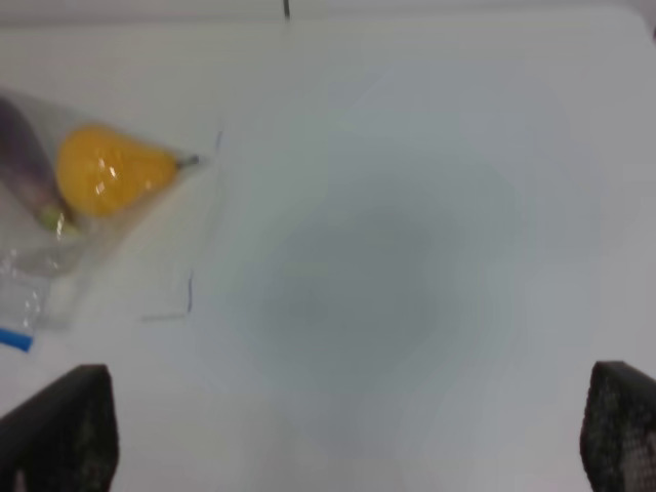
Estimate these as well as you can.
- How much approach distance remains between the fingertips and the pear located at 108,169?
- About 0.37 m, forward only.
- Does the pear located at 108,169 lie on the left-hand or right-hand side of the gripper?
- I'd say left.
